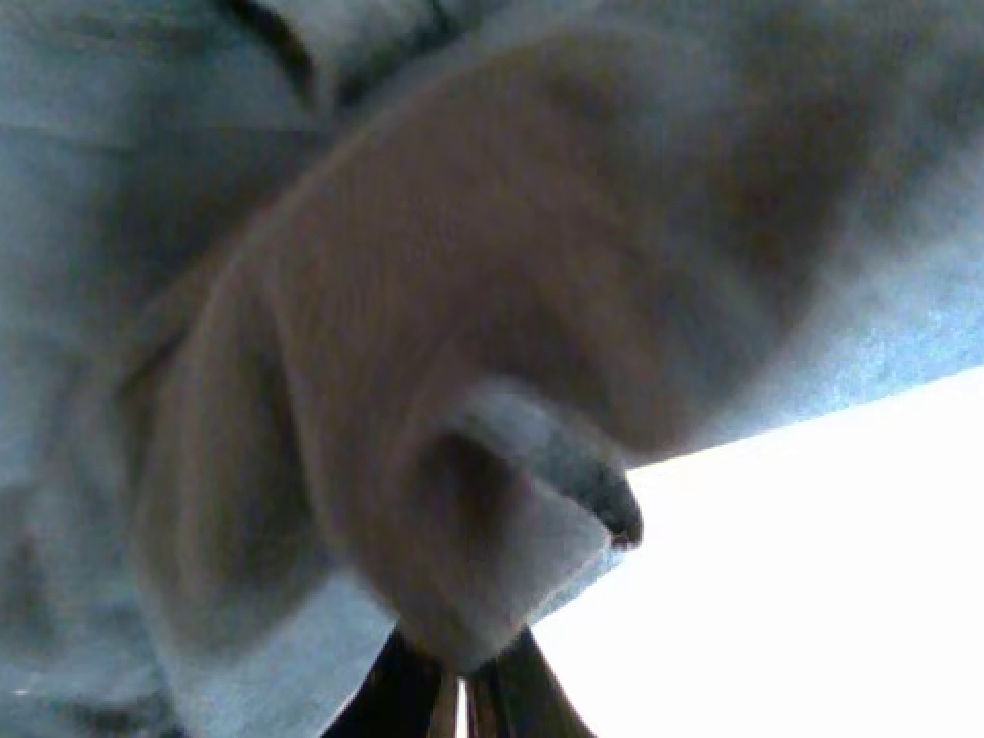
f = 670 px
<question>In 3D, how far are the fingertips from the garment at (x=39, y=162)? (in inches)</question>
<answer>The gap between the jaw tips and the garment at (x=39, y=162) is about 3.6 inches.</answer>
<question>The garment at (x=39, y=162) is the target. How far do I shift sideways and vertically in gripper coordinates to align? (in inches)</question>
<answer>The alignment correction needed for the garment at (x=39, y=162) in the gripper's own frame is 2.5 inches left and 2.2 inches up.</answer>
